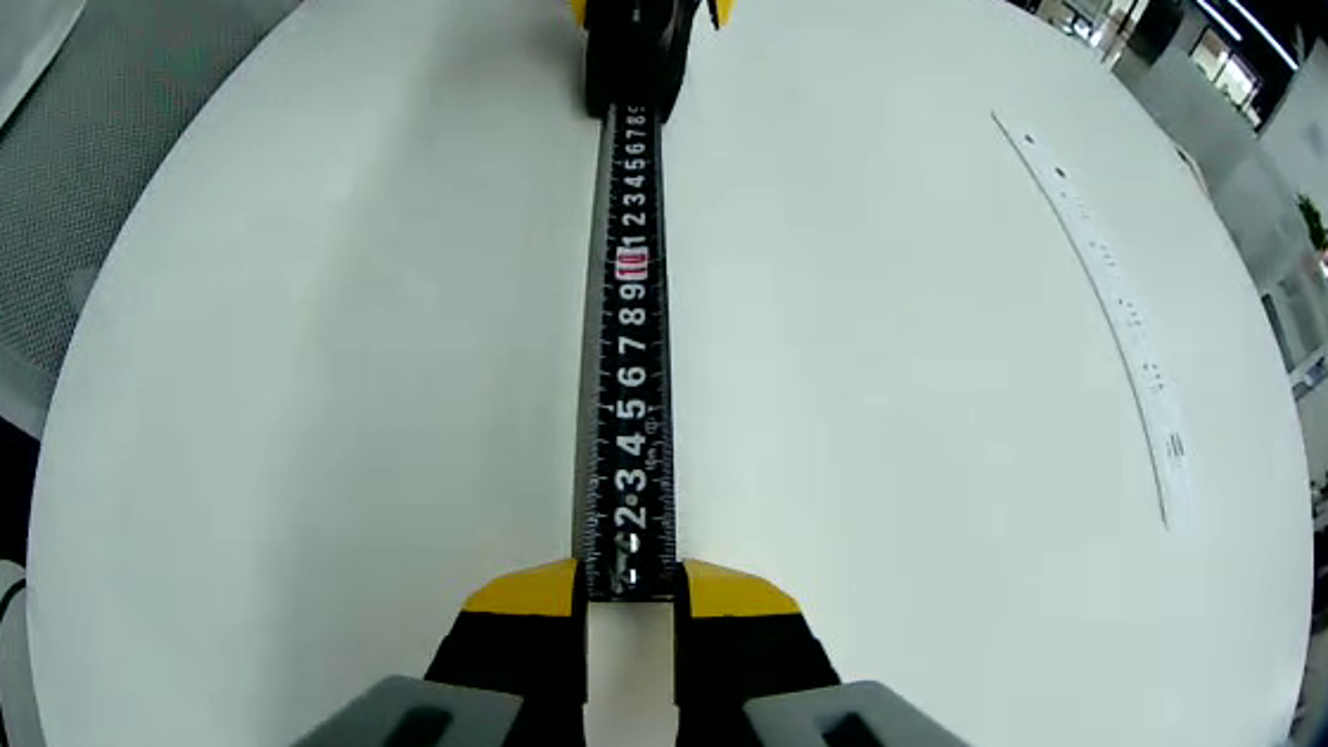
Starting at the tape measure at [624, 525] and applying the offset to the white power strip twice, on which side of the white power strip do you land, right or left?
Right.
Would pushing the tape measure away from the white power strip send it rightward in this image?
No.
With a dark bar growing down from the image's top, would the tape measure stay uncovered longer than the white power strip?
Yes.
